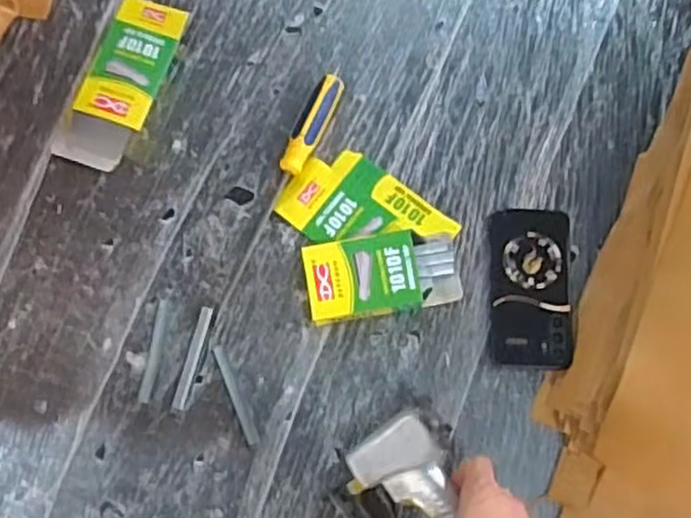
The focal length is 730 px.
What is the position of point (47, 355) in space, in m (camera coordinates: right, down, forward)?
(-0.291, 0.095, 0.726)

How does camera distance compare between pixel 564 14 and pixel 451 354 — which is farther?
pixel 564 14

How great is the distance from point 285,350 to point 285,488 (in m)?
0.132

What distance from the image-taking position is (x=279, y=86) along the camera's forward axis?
2.589 feet

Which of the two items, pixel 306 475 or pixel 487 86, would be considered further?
pixel 487 86

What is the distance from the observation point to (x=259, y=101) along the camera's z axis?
30.98 inches

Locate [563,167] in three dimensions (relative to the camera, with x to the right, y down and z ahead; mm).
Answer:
(231, -96, 764)

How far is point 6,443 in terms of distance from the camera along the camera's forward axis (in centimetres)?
70.6

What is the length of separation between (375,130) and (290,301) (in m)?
0.204

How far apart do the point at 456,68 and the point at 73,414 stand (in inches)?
20.89

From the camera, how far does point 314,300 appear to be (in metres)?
0.703

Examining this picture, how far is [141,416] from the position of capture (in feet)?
2.333

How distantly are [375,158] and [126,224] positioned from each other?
10.45 inches

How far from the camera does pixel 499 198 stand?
0.757m

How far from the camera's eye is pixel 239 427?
706mm

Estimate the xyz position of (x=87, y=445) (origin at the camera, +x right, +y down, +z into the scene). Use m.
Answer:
(-0.247, 0.180, 0.707)

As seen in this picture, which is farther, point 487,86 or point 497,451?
point 487,86

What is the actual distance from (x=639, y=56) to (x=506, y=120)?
0.168m

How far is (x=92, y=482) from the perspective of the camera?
696 millimetres

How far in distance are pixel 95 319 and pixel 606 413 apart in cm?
49.7

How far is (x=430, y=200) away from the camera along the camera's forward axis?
76.1 centimetres
